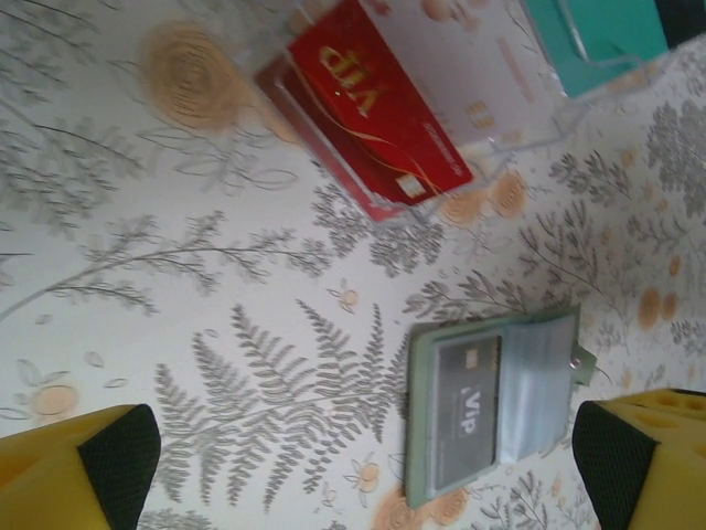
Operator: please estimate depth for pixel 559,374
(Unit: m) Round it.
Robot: 0.30 metres
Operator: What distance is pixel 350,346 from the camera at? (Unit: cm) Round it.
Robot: 22 centimetres
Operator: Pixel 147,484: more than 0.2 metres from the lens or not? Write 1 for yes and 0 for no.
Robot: 0
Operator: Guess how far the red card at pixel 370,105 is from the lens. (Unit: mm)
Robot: 168 millimetres
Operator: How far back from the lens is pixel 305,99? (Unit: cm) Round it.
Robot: 17 centimetres
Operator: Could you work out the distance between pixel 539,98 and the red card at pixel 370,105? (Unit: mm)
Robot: 64 millimetres
